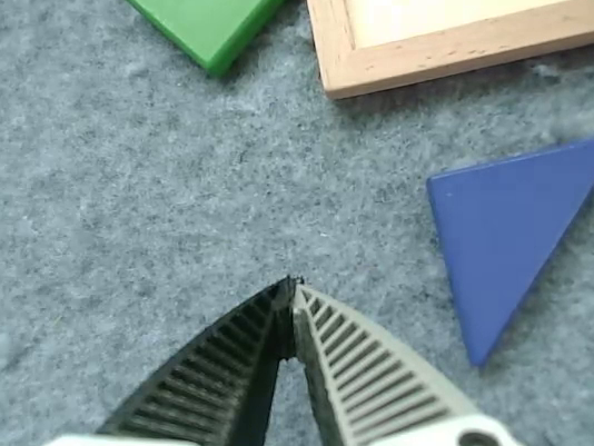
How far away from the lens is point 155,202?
0.145m

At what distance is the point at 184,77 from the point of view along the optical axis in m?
0.146

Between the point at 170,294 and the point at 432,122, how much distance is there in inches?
3.36

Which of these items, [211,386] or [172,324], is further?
[172,324]

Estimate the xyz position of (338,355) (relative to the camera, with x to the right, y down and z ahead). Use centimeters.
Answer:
(0.8, 2.5, 9.5)

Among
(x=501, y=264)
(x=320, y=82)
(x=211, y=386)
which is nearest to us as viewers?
(x=211, y=386)

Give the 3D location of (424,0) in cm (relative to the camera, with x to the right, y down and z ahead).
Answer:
(3.3, -5.8, 13.1)

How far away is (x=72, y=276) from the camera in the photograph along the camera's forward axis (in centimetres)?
14.9

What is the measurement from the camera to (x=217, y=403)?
87 millimetres

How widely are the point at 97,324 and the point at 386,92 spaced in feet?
0.341

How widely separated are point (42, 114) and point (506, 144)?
13.3 cm

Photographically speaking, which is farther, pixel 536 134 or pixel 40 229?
pixel 40 229

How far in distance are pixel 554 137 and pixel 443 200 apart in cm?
3.4

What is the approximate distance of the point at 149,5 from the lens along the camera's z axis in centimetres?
13.9

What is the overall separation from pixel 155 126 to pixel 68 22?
0.044 meters

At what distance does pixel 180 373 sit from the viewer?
0.094m

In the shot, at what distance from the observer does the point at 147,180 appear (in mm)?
146

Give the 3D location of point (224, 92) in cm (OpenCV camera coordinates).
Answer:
(-2.1, -3.7, 14.3)

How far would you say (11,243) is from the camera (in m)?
0.154

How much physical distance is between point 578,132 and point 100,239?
0.132 meters

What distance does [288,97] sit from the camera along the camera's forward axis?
0.457 ft

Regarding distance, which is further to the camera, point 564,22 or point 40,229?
point 40,229

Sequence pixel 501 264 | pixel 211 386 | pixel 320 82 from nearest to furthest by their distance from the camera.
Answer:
pixel 211 386 → pixel 501 264 → pixel 320 82
